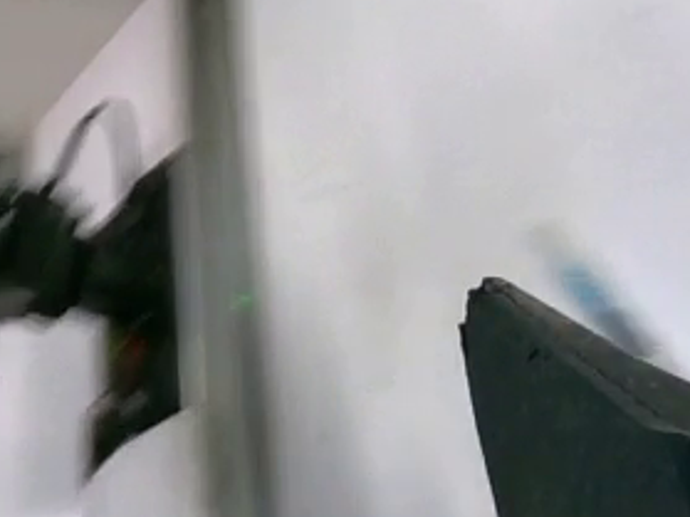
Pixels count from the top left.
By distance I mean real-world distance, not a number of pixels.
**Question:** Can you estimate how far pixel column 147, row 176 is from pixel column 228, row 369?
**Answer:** 19.8cm

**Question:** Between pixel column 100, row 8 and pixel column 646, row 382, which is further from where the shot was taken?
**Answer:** Pixel column 100, row 8

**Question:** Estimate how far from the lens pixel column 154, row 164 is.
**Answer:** 72.8cm

